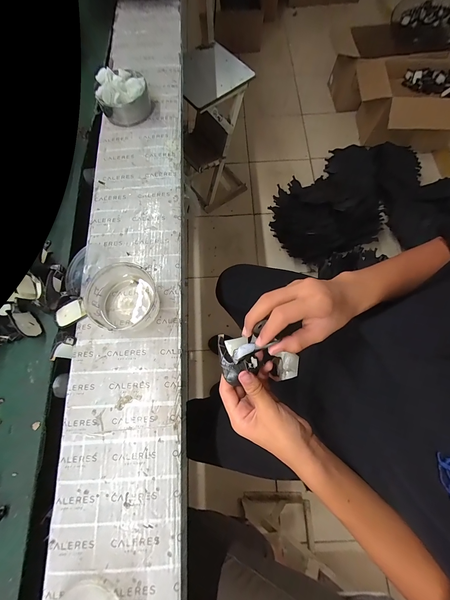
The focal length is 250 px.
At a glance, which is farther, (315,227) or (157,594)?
(315,227)

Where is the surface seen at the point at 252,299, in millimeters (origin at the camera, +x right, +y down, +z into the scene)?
(75, -1, 692)

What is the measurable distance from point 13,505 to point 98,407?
196 mm

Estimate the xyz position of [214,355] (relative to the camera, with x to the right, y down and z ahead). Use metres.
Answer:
(-0.053, 0.286, 1.295)

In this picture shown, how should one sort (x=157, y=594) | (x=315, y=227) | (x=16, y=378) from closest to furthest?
(x=157, y=594), (x=16, y=378), (x=315, y=227)

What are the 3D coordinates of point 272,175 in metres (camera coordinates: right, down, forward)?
(0.298, -0.789, 1.580)

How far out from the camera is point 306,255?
4.376ft

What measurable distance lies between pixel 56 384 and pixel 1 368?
0.108m

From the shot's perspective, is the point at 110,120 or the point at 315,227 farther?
the point at 315,227

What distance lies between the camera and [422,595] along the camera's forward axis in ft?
0.855

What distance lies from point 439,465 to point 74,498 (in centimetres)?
48.0

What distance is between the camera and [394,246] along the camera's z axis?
136.5 cm

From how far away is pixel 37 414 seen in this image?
440 millimetres

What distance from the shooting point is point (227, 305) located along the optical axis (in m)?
0.715

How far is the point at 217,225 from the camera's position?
154.1 centimetres

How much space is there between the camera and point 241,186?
1.613 meters

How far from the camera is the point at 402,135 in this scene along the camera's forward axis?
1.468 metres

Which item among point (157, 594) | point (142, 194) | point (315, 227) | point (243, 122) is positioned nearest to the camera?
point (157, 594)

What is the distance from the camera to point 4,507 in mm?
400

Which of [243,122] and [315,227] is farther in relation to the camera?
[243,122]

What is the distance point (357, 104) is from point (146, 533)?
7.624ft

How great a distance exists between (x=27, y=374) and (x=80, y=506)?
241mm

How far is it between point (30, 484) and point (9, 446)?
75 millimetres
